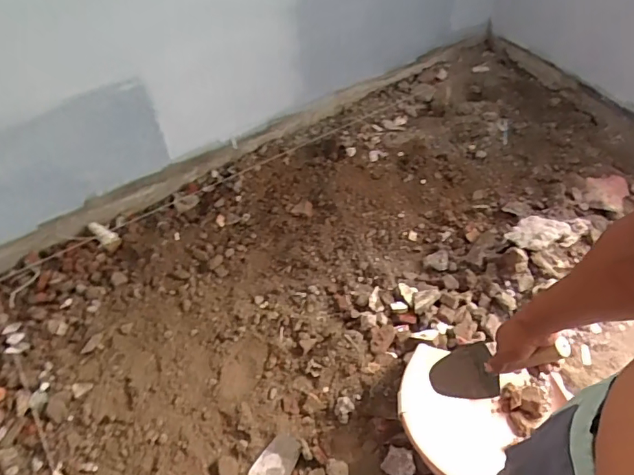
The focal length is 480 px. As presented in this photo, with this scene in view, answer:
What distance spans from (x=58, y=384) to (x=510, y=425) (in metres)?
1.170

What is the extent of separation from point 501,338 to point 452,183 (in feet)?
3.873

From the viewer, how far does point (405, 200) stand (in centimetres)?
168.4

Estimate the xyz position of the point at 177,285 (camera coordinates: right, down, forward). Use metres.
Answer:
(-0.421, 0.146, 1.487)

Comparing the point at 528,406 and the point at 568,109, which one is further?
the point at 568,109

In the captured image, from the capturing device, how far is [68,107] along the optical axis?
127.6cm

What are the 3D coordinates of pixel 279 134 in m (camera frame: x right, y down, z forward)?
(-0.138, -0.385, 1.807)

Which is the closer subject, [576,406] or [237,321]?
[576,406]

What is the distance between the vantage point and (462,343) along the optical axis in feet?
4.193

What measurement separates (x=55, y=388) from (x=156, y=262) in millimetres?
430

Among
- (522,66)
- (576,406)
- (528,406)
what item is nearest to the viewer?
(576,406)

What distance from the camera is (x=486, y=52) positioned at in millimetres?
2232

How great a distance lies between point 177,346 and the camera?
54.09 inches

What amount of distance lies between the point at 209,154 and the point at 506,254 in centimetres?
102.9

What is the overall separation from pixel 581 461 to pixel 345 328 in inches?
36.76

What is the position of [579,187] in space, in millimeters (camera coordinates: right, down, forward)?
(901, -170, 1597)

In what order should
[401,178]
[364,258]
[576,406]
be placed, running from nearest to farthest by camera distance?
[576,406] → [364,258] → [401,178]

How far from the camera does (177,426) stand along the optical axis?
1244 millimetres

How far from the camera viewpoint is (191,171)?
1668mm

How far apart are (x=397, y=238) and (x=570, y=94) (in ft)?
3.619

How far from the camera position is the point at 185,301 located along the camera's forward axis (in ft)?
4.760

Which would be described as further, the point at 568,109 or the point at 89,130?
the point at 568,109

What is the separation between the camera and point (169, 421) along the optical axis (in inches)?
49.29
